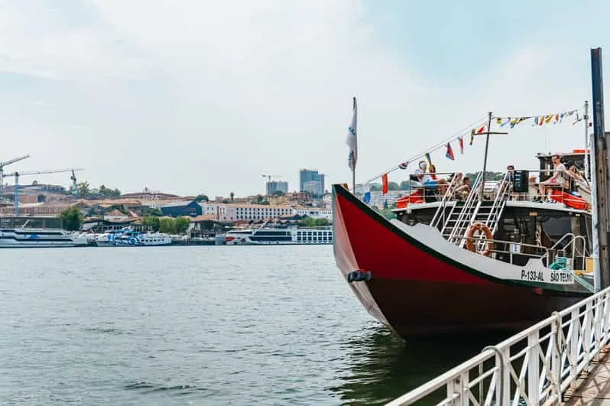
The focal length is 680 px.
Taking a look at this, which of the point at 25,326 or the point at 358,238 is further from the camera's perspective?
the point at 25,326

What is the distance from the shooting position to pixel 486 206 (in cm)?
1769

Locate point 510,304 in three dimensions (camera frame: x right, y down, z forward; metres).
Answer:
(4.56, 2.26, 15.02)

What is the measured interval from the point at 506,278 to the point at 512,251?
2667 mm

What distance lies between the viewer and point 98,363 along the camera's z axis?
16984 millimetres

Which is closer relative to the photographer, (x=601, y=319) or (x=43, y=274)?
(x=601, y=319)

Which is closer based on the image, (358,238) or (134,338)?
(358,238)

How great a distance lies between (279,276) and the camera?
5425 centimetres

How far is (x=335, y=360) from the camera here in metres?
16.8

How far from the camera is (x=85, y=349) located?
19.1 meters

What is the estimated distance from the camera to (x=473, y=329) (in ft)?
49.3

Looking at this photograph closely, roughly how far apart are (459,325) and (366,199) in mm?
4051

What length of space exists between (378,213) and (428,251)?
1.40 metres

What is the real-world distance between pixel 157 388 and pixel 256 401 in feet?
7.98

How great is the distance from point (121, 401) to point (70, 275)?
1812 inches

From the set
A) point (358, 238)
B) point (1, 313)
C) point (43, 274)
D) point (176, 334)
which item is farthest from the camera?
point (43, 274)

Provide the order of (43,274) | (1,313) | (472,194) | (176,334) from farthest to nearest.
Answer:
1. (43,274)
2. (1,313)
3. (176,334)
4. (472,194)

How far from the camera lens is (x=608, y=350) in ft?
33.7

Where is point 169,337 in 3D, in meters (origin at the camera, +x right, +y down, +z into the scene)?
(-4.30, 4.26, 21.38)

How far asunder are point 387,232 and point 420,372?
3.33 meters

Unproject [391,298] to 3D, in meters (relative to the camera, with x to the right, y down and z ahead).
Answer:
(1.82, 2.00, 14.16)

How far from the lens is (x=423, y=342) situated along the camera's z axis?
15.7 metres

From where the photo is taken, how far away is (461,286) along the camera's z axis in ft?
46.5
